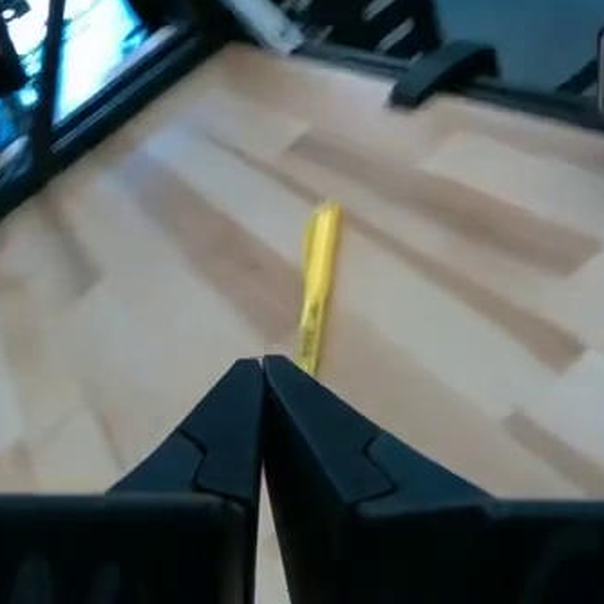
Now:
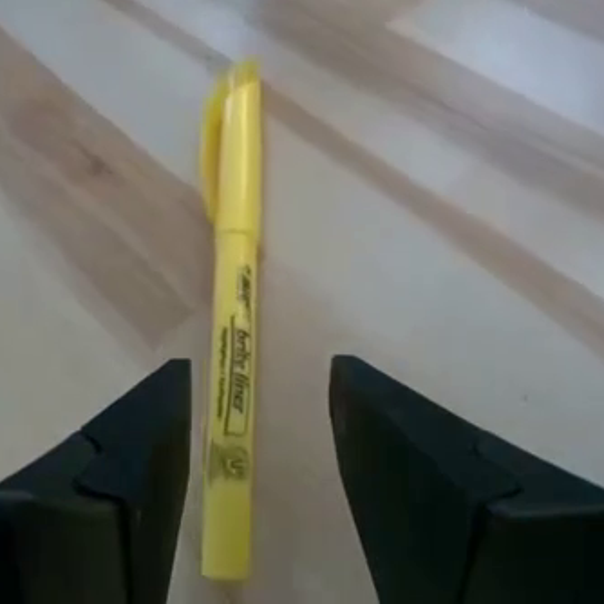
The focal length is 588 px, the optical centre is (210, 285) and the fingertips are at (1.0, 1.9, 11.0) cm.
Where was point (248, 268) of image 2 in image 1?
[318, 303]
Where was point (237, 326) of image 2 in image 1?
[308, 329]
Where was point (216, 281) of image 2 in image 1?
[303, 311]
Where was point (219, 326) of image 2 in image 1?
[301, 330]
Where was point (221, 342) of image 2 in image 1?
[300, 336]
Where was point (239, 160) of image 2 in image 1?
[319, 250]
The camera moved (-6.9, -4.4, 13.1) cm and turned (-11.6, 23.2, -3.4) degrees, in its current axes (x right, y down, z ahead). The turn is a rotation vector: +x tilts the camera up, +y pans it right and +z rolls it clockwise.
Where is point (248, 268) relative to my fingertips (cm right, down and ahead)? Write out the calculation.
Match in image 1: (318, 303)
Lens distortion: small
Corrected for the turn = (318, 303) rotated by (11.6, -23.2, 3.4) degrees = (78, 180)
Shift in x = 78 - 248 = -170 px
Pixels from centre = 78 - 210 = -132 px
Depth = (focal length * move right - pixels from centre * move ahead) / shift = (588 * (-6.9) - (-132) * 13.1) / (-170) = (-4057.2 - (-1729.2)) / (-170) = -2328 / (-170) = 13.7 cm
Right of the camera = (x - centre x) * depth / focal length = (248 - 210) * 13.7 / 588 = 0.9 cm
Down from the camera = (y - centre y) * depth / focal length = (268 - 285) * 13.7 / 588 = -0.4 cm
From the fingertips = (right, down, depth) - fingertips = (0.9, -0.4, 13.7) - (1.0, 1.9, 11.0) = (-0.1, -2.3, 2.7) cm
If I closed now, would that point be between the fingertips? no
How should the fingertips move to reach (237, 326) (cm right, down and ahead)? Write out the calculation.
Match in image 1: (308, 329)
Lens distortion: small
Corrected for the turn = (308, 329) rotated by (11.6, -23.2, 3.4) degrees = (66, 206)
Shift in x = 66 - 237 = -171 px
Pixels from centre = 66 - 210 = -144 px
Depth = (focal length * move right - pixels from centre * move ahead) / shift = (588 * (-6.9) - (-144) * 13.1) / (-171) = (-4057.2 - (-1886.4)) / (-171) = -2170.8 / (-171) = 12.7 cm
Right of the camera = (x - centre x) * depth / focal length = (237 - 210) * 12.7 / 588 = 0.6 cm
Down from the camera = (y - centre y) * depth / focal length = (326 - 285) * 12.7 / 588 = 0.9 cm
From the fingertips = (right, down, depth) - fingertips = (0.6, 0.9, 12.7) - (1.0, 1.9, 11.0) = (-0.4, -1.0, 1.7) cm
If I closed now, would that point be between the fingertips? no
